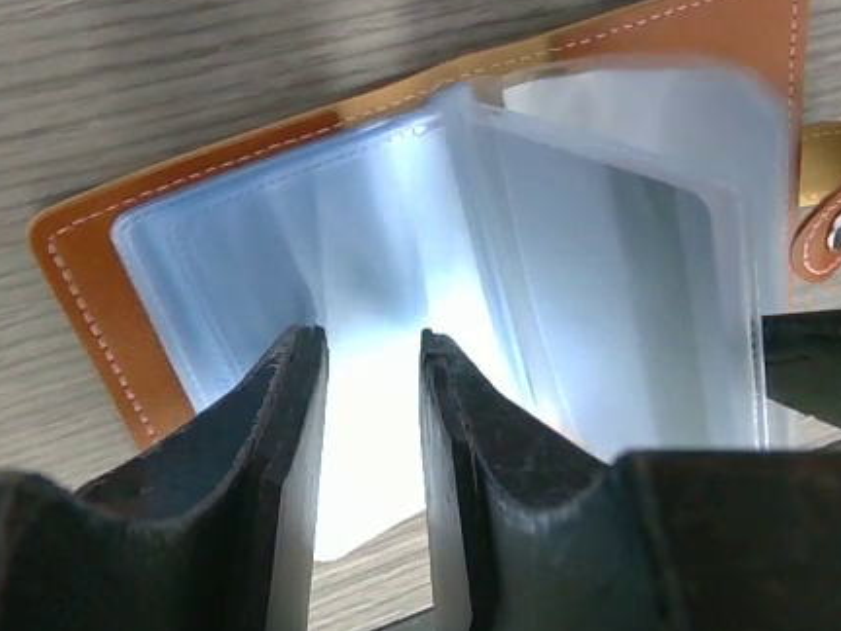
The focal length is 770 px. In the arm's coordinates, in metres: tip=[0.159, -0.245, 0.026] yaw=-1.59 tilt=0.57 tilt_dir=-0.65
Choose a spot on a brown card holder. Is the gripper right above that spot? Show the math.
Brown card holder: pixel (744, 18)
Where the gripper would land: (356, 333)
Error right in the image: about 0.086 m
Error up in the image: about 0.059 m
Image right, in the arm's axes = (cos(yaw), sin(yaw)) = (cos(-1.59), sin(-1.59)) = (-0.019, -1.000)
Image up, in the arm's axes = (-sin(yaw), cos(yaw)) = (1.000, -0.019)
Move = error right * image right + error up * image up = 0.086 * (-0.019, -1.000) + 0.059 * (1.000, -0.019) = (0.057, -0.087) m
Goal = tip + move = (0.159, -0.245) + (0.057, -0.087) = (0.216, -0.332) m
Distance to move = sqrt(0.057^2 + (-0.087)^2) = 0.104 m
Lined up (within 0.02 m)? 0.104 >= 0.02, so no
